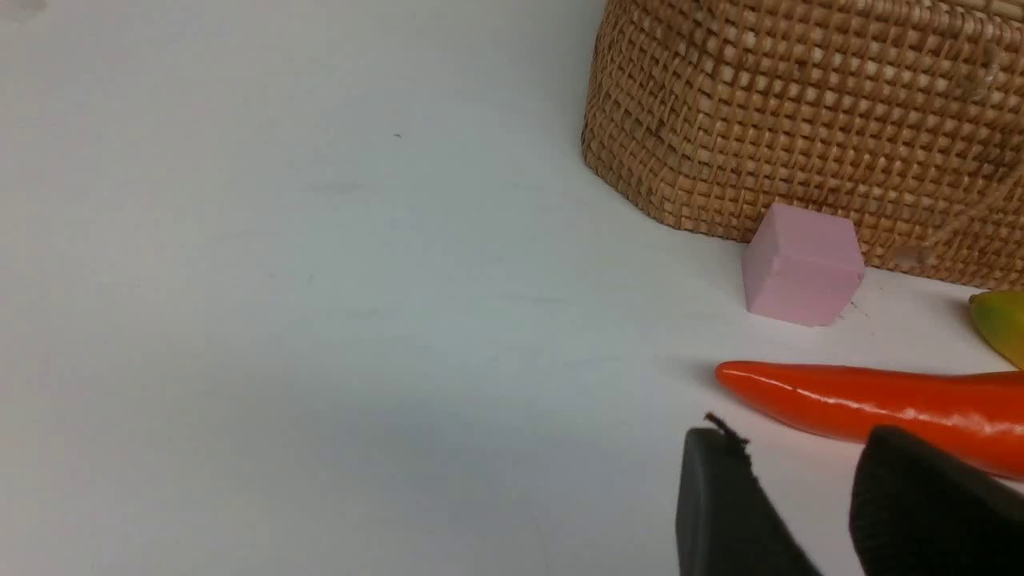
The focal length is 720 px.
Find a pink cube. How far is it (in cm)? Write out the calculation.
Position in the image: (802, 257)
Edge pixels: (744, 253), (862, 280)
Apparent size = √((862 - 744)² + (280 - 253)²) = 121 px
True size ≈ 5.0 cm
Depth = focal length × true size / apparent size = 720 × 5.0 / 121 = 29.8 cm
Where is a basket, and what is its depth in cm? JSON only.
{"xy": [834, 106], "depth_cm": 28.8}
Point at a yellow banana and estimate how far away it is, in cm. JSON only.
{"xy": [997, 306], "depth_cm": 31.3}
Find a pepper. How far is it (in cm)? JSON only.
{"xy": [834, 401], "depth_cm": 25.3}
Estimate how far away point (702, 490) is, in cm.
9.5
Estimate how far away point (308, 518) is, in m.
0.204
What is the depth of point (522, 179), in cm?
34.9
